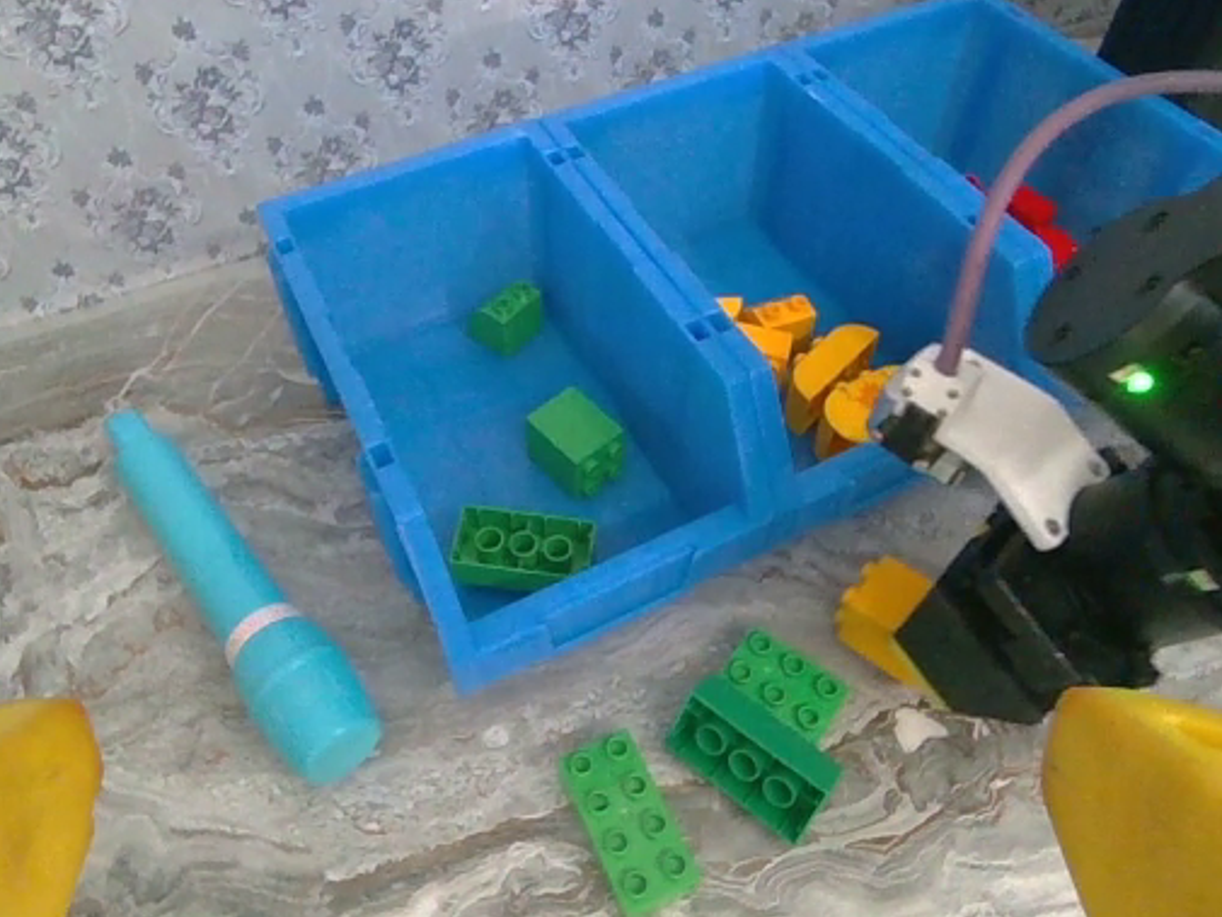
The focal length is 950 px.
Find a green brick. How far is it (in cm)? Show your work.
Position in the image: (644, 855)
Edge pixels: (589, 746), (667, 902)
Size in the image = sqrt((667 - 589)^2 + (902 - 746)^2) = 174 px
Actual size: about 6.3 cm
Distance from the camera = focal length * actual size / size in the image = 950 * 6.3 / 174 = 34.4 cm
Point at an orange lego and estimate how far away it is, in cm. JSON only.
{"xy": [843, 352], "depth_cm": 49.5}
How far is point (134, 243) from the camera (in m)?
0.590
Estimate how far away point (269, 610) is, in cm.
40.5
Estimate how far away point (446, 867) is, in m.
0.374
